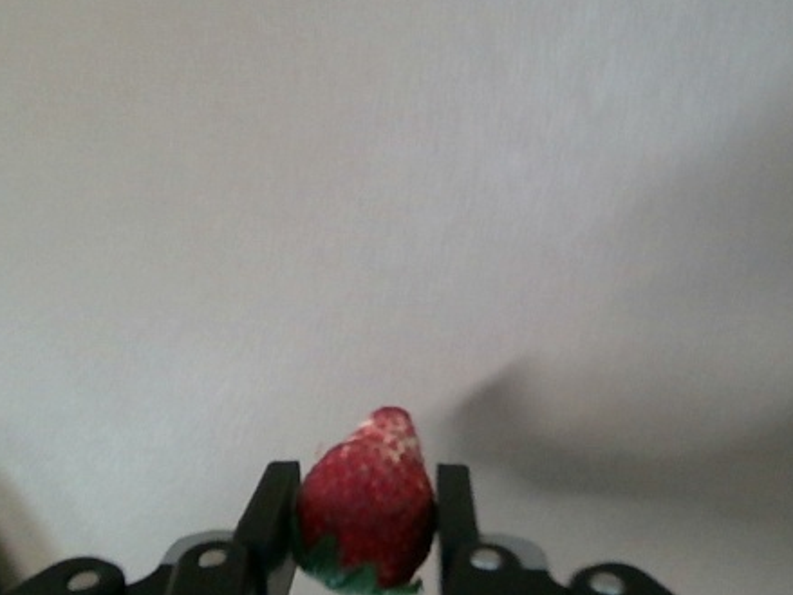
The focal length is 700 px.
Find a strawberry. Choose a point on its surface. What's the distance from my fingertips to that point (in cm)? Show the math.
Where the fingertips would meet: at (370, 505), depth ≈ 16.4 cm
Strawberry: at (365, 505), depth ≈ 14.6 cm
Forward = object depth − fingertip depth = 14.6 − 16.4 = -1.8 cm
Right of the fingertips ≈ 0.0 cm
Down from the fingertips ≈ -0.7 cm
Total distance = √(forward² + right² + down²) = √((-1.8)² + 0.0² + (-0.7)²) = 1.9 cm
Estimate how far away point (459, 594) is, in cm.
10.7
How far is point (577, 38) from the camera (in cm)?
16.5
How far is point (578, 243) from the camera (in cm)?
17.3
